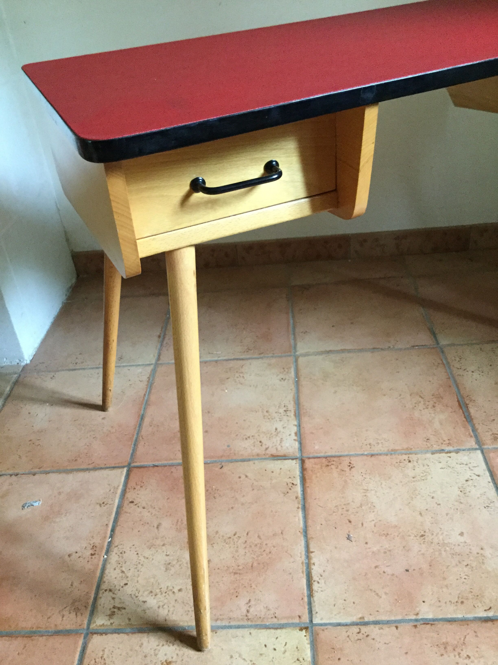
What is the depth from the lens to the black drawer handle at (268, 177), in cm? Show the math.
Edge pixels: (191, 189), (279, 168)
Real span across the line of sight ~ 9.8 cm
Apparent span = sqrt((279 - 191)**2 + (189 - 168)**2) = 90 px
Focal length ~ 590 px
Distance = focal length * real span / apparent span = 590 * 9.8 / 90 = 64.2 cm
